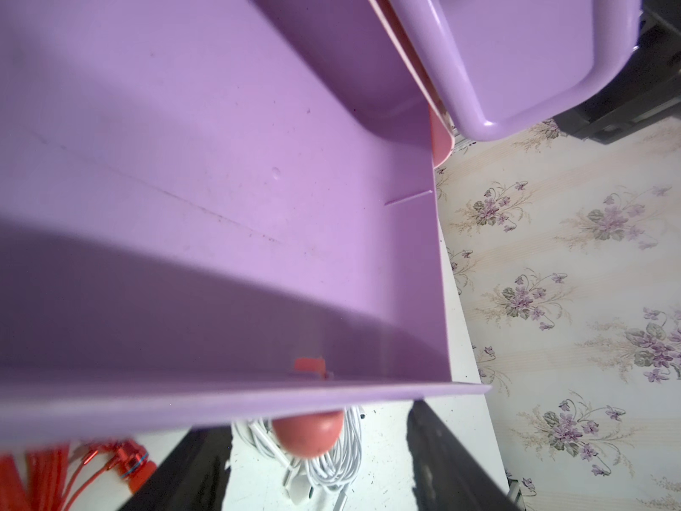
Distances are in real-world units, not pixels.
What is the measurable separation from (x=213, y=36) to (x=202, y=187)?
60mm

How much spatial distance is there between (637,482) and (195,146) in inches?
30.89

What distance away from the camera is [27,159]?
66 millimetres

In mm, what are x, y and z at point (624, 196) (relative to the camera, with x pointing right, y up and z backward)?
(550, 108, -597)

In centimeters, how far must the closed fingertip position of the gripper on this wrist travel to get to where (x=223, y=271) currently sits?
5.7

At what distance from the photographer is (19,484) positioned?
9.3 centimetres

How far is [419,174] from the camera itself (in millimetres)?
183

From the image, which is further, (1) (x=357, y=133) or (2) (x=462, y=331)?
(2) (x=462, y=331)

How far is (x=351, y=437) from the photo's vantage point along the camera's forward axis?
0.23 meters

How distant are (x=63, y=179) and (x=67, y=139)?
0.42 inches

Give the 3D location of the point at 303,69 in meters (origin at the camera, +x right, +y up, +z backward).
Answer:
(-0.020, 0.092, -0.149)

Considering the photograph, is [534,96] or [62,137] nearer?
[62,137]

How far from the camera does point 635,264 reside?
57.0 centimetres

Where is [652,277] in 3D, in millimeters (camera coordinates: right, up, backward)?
(555, -36, -554)

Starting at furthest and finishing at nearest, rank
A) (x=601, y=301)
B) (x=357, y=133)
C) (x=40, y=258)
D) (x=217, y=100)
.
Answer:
1. (x=601, y=301)
2. (x=357, y=133)
3. (x=217, y=100)
4. (x=40, y=258)

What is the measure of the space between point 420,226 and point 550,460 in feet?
2.16

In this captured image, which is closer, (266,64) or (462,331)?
(266,64)

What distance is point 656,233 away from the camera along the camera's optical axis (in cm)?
56.3

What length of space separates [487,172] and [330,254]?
29.20 inches

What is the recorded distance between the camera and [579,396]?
575 mm

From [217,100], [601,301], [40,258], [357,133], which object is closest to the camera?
[40,258]

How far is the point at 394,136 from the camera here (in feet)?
0.63

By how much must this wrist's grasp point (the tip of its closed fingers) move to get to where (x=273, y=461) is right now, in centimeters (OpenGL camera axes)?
(-3.6, -7.4, -8.6)

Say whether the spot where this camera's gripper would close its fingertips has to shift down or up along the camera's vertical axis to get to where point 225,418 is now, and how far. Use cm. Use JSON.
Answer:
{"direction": "up", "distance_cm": 2.3}

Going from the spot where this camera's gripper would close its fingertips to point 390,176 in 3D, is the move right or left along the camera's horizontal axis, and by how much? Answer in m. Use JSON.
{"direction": "right", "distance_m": 0.039}

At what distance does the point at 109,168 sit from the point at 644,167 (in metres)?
0.83

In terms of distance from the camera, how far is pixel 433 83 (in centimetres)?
14.1
